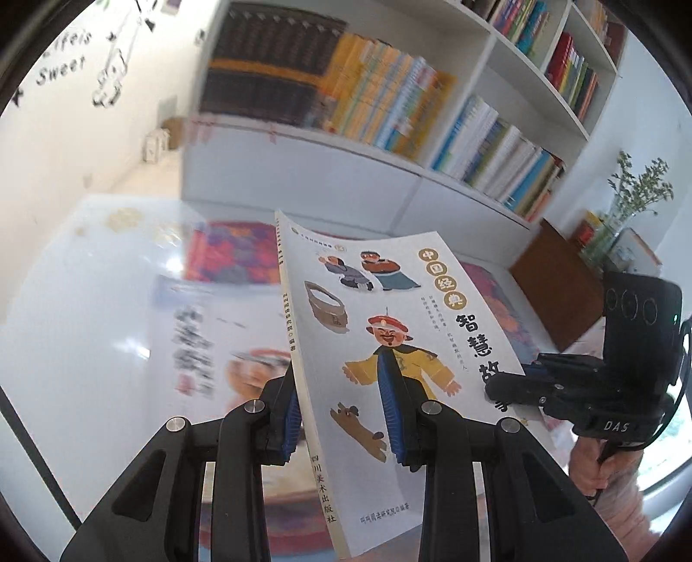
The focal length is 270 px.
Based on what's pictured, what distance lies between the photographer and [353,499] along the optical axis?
90 millimetres

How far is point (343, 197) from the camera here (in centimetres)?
55.5

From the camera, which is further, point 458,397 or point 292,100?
point 292,100

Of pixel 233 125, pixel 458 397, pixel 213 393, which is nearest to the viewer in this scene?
pixel 458 397

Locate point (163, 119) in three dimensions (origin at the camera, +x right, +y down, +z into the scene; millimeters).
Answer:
(-1887, -1780, 1886)

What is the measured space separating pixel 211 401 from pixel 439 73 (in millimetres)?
688

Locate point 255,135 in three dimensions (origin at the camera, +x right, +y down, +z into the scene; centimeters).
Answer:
(-16.1, -28.1, 41.4)

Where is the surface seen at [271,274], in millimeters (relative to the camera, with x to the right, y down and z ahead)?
(-109, -21, 393)

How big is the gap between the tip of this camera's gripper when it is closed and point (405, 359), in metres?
0.046

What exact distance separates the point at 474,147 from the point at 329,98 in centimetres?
37.8

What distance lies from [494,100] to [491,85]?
5.1cm

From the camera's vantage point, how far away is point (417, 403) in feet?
0.275

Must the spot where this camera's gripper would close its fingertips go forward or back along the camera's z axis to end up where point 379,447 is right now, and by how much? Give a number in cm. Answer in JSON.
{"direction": "back", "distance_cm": 2.1}

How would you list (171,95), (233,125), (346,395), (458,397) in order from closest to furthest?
(346,395) → (458,397) → (233,125) → (171,95)

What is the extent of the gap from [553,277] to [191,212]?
100.2 centimetres

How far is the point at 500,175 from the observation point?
0.613m

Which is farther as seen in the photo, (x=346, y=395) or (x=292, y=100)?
(x=292, y=100)

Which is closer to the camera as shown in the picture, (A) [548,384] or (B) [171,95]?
(A) [548,384]

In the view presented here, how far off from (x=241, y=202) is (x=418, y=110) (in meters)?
0.431

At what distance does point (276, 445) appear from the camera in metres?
0.068

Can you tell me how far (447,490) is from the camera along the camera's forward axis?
0.154ft

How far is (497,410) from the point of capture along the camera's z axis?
137mm

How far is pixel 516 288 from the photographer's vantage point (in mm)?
751

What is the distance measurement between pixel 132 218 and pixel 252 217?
0.839 feet

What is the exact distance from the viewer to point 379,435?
11.4cm

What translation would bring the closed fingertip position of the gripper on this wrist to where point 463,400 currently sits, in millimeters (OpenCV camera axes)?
(75, 34, 11)

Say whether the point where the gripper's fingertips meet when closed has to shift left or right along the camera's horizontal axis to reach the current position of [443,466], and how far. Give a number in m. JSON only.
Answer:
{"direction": "right", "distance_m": 0.027}
